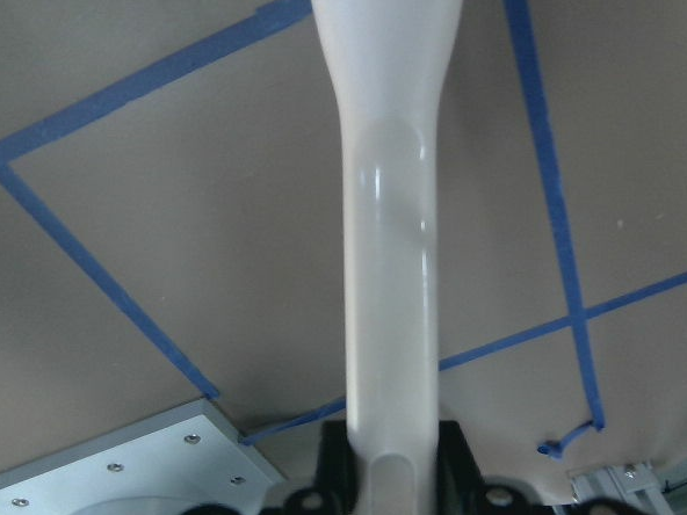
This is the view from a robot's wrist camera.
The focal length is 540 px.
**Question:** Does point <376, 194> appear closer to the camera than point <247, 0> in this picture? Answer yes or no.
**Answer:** Yes

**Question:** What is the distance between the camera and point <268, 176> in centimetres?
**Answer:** 26.2

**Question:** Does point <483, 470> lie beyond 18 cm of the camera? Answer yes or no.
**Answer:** Yes

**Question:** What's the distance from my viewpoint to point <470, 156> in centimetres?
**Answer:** 26.6

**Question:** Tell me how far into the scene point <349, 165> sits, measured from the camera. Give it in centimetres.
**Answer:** 12.7

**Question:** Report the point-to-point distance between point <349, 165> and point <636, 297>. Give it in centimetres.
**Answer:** 28.7

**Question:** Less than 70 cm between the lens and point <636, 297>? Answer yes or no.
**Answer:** Yes

